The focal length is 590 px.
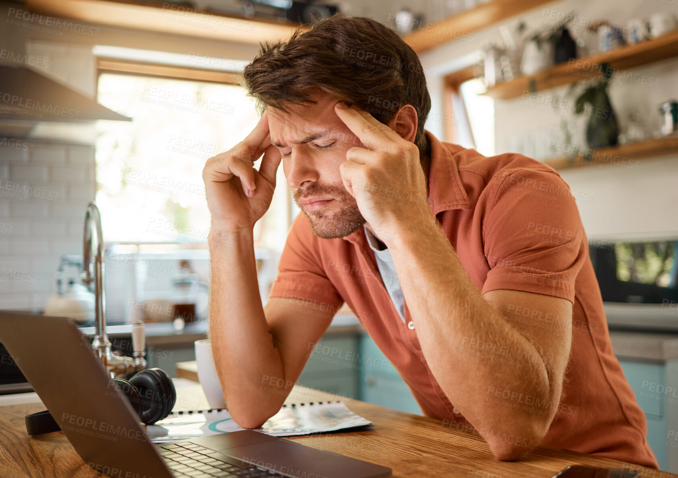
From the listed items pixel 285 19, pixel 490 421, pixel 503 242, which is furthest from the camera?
pixel 285 19

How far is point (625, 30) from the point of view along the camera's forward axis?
2857 millimetres

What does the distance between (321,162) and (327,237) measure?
157 mm

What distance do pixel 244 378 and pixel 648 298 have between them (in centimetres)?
203

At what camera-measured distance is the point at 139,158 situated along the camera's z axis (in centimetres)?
383

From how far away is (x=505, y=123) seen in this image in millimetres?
3568

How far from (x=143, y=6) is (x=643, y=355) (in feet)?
10.2

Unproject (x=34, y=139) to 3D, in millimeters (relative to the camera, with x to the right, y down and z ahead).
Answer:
(-1873, -615, 3621)

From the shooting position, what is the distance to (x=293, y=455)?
77 cm

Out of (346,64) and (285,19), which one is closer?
(346,64)

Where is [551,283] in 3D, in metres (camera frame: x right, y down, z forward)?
(0.33, 0.07, 0.91)

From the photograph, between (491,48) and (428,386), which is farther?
(491,48)

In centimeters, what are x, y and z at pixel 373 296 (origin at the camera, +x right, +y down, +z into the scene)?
(8, 13, 132)

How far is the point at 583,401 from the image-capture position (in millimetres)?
1071

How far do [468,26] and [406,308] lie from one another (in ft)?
9.53

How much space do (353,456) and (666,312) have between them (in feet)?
6.58

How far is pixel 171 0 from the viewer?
3533 mm

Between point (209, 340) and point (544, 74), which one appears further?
point (544, 74)

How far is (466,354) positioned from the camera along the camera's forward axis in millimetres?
808

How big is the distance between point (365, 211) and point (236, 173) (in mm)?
422

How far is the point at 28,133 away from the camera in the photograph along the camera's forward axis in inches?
134

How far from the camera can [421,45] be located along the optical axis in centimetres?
405

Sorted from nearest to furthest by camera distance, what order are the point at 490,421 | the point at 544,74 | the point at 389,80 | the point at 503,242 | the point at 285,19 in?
the point at 490,421 → the point at 503,242 → the point at 389,80 → the point at 544,74 → the point at 285,19
